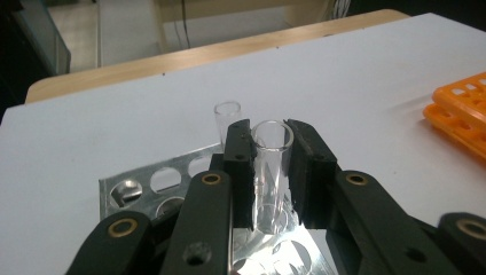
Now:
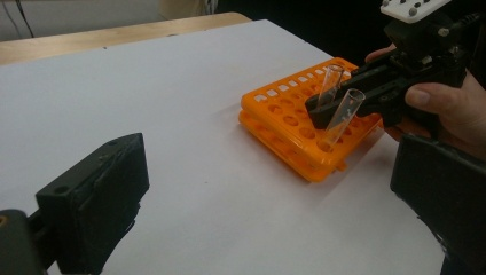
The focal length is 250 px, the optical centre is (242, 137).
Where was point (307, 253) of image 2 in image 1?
out of view
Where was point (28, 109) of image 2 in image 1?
[233, 94]
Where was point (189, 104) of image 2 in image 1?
[362, 98]
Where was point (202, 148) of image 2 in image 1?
[384, 140]
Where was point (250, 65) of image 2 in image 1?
[420, 62]
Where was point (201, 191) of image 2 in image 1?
[391, 180]
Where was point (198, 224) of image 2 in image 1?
hidden
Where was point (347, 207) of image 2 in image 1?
out of view
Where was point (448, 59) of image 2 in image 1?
out of view
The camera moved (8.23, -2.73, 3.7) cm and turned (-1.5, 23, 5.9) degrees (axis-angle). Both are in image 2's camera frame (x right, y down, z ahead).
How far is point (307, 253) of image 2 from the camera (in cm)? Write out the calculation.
Match in image 1: out of view, so can't triangulate
Depth by eye ~ 22.0 cm
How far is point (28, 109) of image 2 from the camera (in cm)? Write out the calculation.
Match in image 1: (233, 94)
Lens distortion: small
Without the rotation = (233, 94) rotated by (1.5, -23, -5.9) degrees = (119, 89)
Disparity in x = 119 - 28 = 91 px
Pixels from centre = 119 - 242 = -123 px
Depth = (focal length * move right - pixels from centre * move ahead) / disparity = (250 * 8.23 - (-123) * 3.7) / 91 = (2057.5 - (-455.1)) / 91 = 2512.6 / 91 = 27.6 cm
